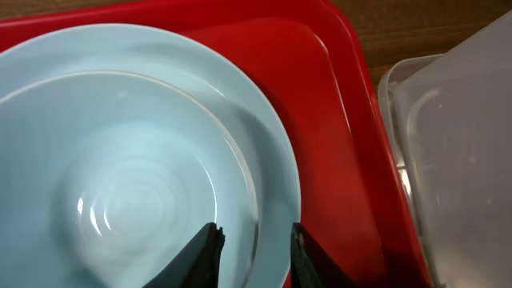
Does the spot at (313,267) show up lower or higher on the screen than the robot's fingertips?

lower

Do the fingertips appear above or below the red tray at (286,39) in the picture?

below

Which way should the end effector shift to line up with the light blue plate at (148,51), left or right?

left

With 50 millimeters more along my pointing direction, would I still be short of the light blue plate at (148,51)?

yes

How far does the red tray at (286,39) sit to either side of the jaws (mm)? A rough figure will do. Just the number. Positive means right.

+21

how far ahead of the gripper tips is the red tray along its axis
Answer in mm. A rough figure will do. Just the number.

118

